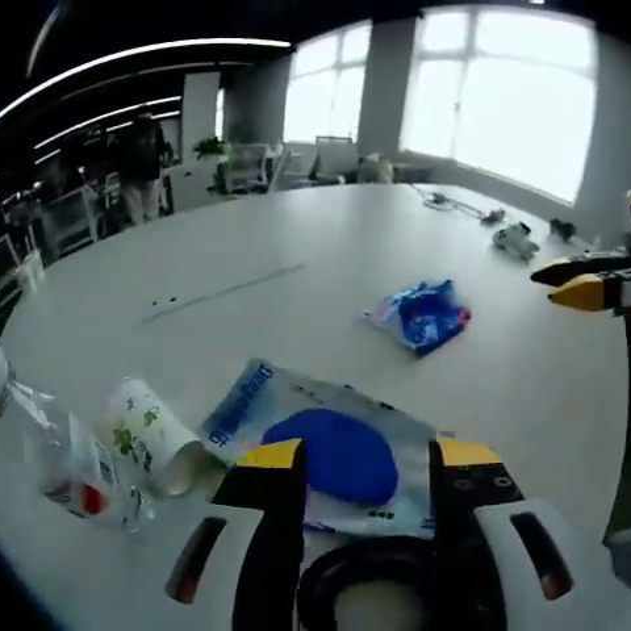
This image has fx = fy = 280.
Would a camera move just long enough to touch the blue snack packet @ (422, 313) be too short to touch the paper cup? no
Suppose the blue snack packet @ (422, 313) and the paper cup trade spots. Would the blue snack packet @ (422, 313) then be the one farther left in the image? yes
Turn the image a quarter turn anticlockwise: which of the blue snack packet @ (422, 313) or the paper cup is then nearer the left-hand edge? the blue snack packet
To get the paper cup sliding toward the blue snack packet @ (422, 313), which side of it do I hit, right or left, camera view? left
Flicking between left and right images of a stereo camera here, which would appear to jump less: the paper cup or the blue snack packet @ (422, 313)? the blue snack packet
